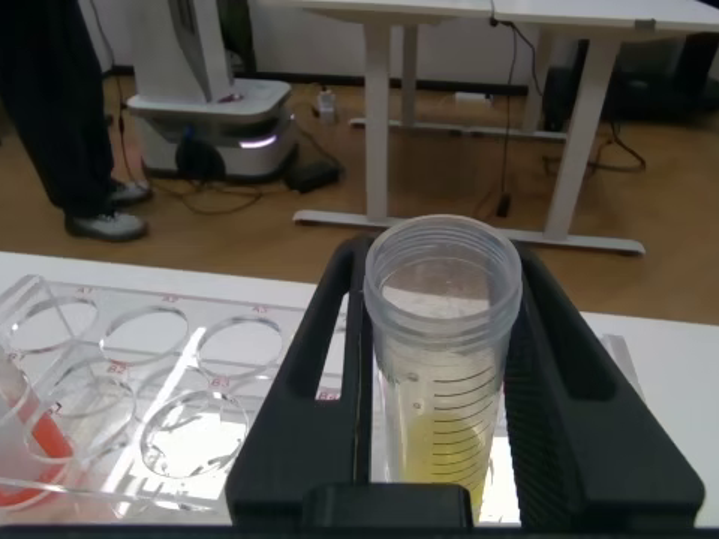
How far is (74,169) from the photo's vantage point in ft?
5.05

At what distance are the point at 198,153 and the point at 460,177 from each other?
104.4cm

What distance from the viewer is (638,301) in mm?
1358

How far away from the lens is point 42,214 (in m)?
1.82

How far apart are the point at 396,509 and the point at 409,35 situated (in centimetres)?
232.9

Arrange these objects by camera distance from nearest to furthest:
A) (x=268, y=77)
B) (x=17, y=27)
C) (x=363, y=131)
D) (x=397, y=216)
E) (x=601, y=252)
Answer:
(x=17, y=27), (x=601, y=252), (x=397, y=216), (x=363, y=131), (x=268, y=77)

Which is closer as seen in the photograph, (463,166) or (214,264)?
(214,264)

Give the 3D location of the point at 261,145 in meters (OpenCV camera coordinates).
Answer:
(-0.369, -0.469, 1.882)

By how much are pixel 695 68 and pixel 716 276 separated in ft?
5.19

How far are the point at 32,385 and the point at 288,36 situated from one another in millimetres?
3206

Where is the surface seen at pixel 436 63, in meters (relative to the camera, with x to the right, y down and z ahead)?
(0.484, -1.283, 3.006)

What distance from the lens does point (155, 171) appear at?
2044 millimetres

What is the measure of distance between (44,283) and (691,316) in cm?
153.0

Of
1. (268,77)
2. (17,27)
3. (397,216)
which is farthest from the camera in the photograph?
(268,77)

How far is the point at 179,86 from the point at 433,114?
1.34m

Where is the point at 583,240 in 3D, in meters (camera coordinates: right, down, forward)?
(0.743, -0.097, 1.560)

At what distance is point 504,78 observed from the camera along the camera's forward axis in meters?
2.98

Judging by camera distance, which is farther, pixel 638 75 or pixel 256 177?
pixel 638 75

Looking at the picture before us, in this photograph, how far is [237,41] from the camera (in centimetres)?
265.7

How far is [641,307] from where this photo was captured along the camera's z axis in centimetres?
133.3

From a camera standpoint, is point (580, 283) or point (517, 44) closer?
point (580, 283)

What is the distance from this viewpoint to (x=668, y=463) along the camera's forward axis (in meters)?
0.07

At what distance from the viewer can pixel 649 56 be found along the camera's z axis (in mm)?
2542
